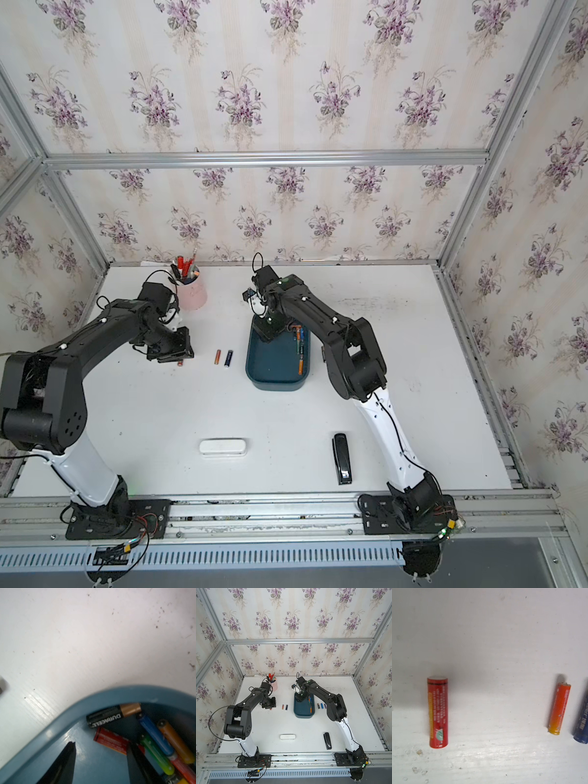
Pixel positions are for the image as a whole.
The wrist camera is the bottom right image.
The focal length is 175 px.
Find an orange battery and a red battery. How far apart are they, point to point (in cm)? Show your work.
Orange battery: at (559, 709), depth ≈ 14.8 cm
Red battery: at (437, 712), depth ≈ 12.3 cm
Offset across the image ≈ 9.4 cm
Depth offset = 14.8 - 12.3 = 2.5 cm
Total distance = √(offset across the image² + depth offset²) = √(9.4² + 2.5²) = 9.7 cm
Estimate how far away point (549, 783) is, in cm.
18.0
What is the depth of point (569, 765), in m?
0.181
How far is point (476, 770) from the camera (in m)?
0.153
